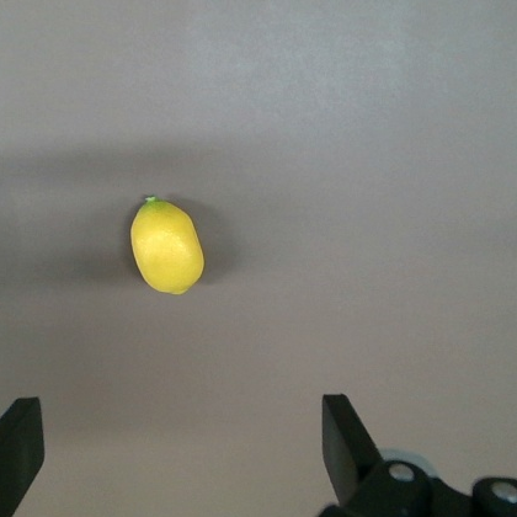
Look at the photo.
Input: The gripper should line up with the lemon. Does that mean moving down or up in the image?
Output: Up
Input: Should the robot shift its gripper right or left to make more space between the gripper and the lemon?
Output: Right
